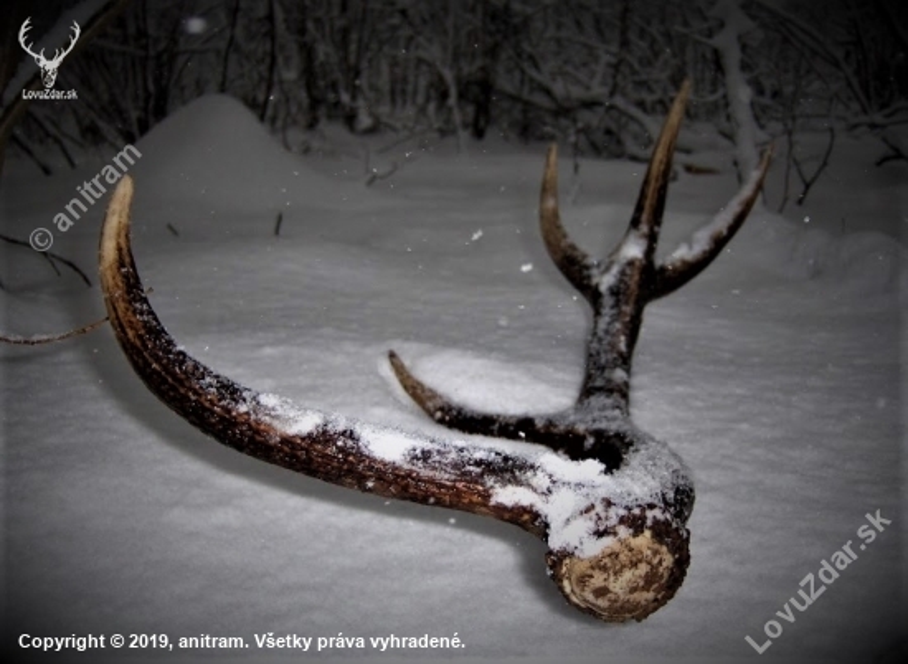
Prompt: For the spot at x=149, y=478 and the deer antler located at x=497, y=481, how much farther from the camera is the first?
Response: 8.5 centimeters

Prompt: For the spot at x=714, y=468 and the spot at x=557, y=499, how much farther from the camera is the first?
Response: 11.2 centimeters

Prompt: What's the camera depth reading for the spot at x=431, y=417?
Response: 54.3 centimeters

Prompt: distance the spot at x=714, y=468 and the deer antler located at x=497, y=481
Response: 18.5 centimeters

